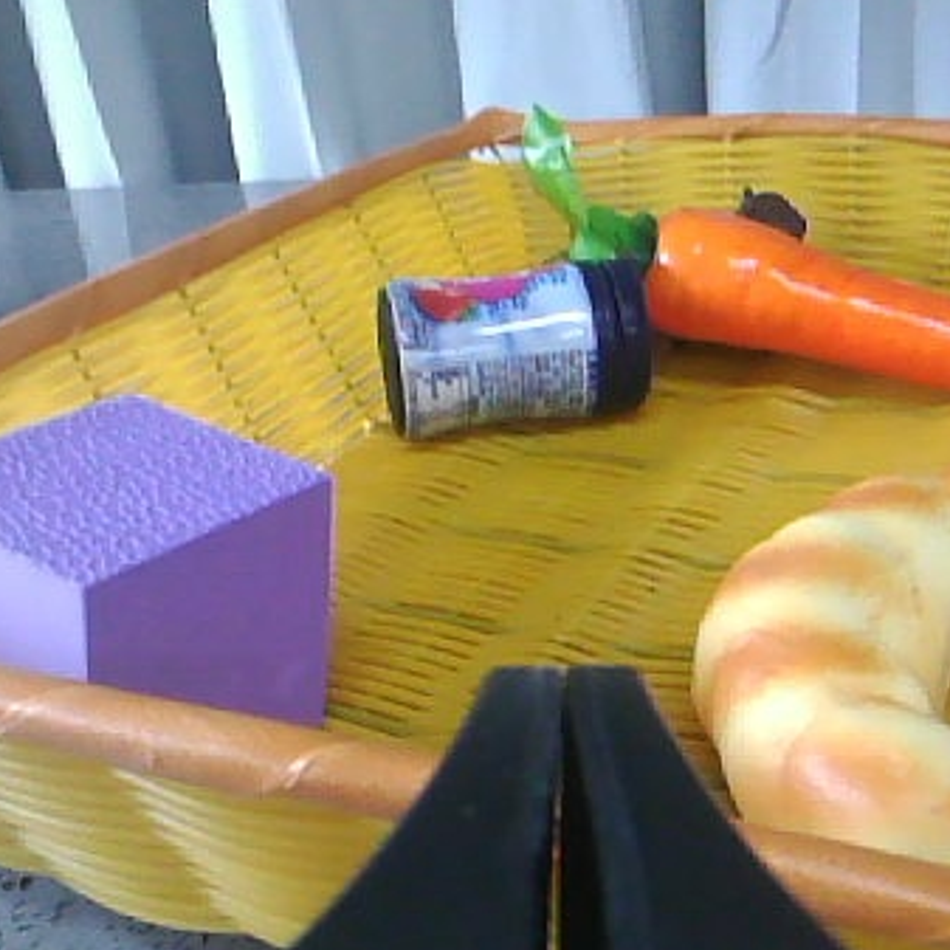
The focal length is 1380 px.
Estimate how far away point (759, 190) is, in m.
0.519
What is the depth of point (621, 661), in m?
0.320
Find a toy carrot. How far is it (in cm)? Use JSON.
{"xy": [728, 280], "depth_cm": 42.3}
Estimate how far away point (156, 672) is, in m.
0.254
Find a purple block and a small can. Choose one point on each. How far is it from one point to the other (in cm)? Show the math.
Purple block: pixel (122, 545), depth: about 24.7 cm
Small can: pixel (548, 342), depth: about 40.6 cm
Gap across the image: about 8.7 cm
Depth gap = 40.6 - 24.7 = 15.9 cm
Total distance = sqrt(gap across the image^2 + depth gap^2) = sqrt(8.7^2 + 15.9^2) = 18.1 cm
